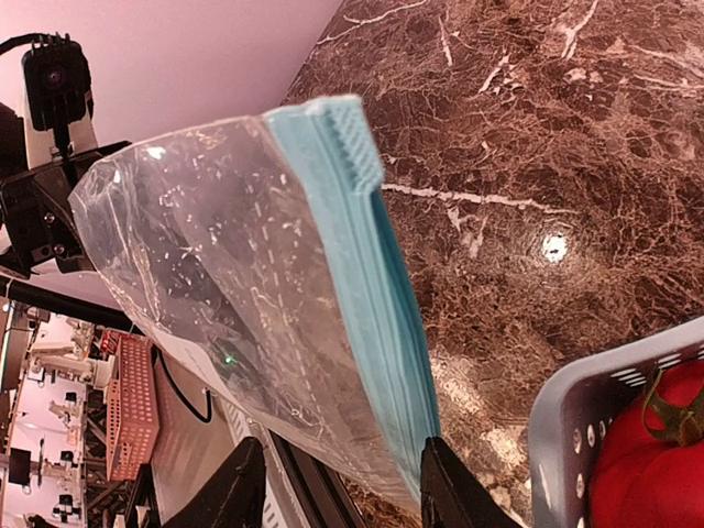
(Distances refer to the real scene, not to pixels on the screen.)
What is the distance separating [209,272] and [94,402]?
422.6 centimetres

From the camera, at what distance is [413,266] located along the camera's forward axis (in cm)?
26.4

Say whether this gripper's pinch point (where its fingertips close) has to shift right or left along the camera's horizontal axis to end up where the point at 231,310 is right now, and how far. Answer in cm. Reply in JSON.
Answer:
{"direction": "left", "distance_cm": 3.2}

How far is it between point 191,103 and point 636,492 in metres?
0.687

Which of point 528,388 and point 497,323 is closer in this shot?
point 528,388

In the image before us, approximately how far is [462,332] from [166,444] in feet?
1.965

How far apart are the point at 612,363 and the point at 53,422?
4.048m

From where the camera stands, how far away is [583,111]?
0.183m

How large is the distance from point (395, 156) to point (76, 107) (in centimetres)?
24.8

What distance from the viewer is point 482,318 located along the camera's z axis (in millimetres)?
209

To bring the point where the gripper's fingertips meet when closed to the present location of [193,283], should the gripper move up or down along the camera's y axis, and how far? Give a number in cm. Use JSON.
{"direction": "up", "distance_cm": 4.6}

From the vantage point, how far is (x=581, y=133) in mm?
182

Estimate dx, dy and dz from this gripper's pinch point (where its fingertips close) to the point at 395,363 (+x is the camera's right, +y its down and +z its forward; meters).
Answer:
(0.011, -0.030, -0.014)

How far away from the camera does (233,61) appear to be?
56.1 cm

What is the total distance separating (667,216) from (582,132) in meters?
0.074

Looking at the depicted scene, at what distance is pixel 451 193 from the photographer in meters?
0.253

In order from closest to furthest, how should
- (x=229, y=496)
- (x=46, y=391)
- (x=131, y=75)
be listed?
(x=229, y=496)
(x=131, y=75)
(x=46, y=391)

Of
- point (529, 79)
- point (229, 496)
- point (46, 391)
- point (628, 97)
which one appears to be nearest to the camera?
point (229, 496)

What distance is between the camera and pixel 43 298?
0.568 metres

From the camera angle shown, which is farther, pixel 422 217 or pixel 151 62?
pixel 151 62

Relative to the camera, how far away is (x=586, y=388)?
9.0cm

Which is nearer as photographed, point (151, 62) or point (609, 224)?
point (609, 224)

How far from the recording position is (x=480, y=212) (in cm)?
23.1

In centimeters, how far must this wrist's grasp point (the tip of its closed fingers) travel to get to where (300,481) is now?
23.6

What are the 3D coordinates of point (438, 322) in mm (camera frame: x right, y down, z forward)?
(62, 37, 233)

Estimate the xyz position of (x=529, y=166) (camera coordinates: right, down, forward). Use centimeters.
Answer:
(11.6, -6.0, 20.8)

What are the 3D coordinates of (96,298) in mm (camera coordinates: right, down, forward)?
(-487, 67, 637)
